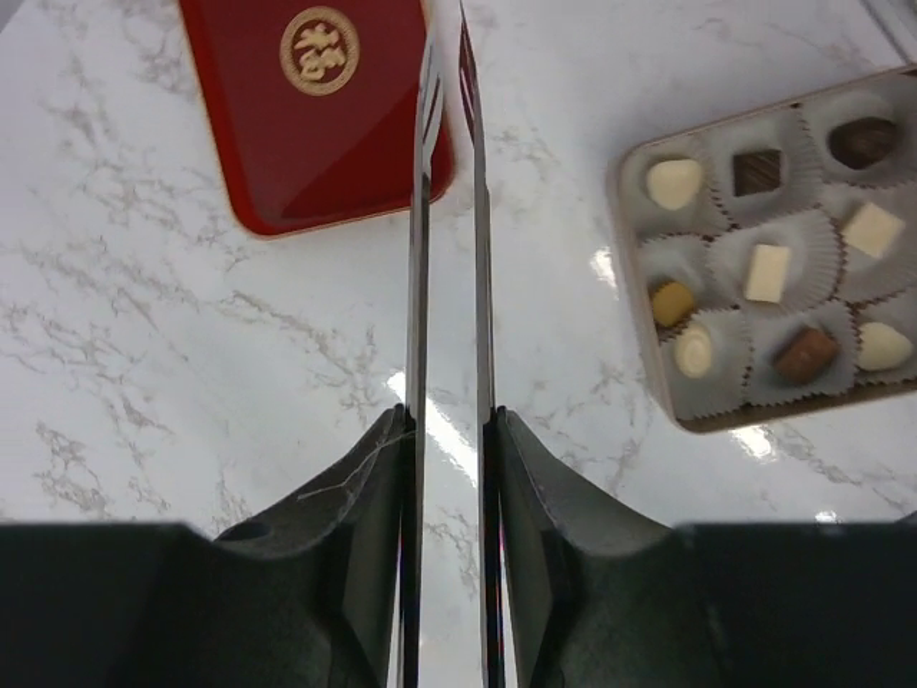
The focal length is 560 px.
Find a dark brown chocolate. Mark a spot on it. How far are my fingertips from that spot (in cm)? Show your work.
Where the fingertips would meet: pixel (448, 423), depth ~ 14.9 cm
Dark brown chocolate: pixel (813, 350), depth ~ 36.7 cm
Forward = object depth - fingertip depth = 36.7 - 14.9 = 21.8 cm
Right of the fingertips ~ 23.8 cm
Down from the fingertips ~ -1.7 cm
Total distance = sqrt(forward**2 + right**2 + down**2) = sqrt(21.8**2 + 23.8**2 + (-1.7)**2) = 32.3 cm
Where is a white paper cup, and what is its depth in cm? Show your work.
Pixel: (771, 336)
Edge pixels: (794, 315), (807, 395)
Apparent span = sqrt((807 - 794)**2 + (395 - 315)**2) = 81 px
Physical span ~ 5.4 cm
Distance = focal length * physical span / apparent span = 560 * 5.4 / 81 = 37.3 cm
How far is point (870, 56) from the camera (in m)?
0.346
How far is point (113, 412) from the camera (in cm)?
47.2
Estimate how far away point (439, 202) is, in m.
0.399
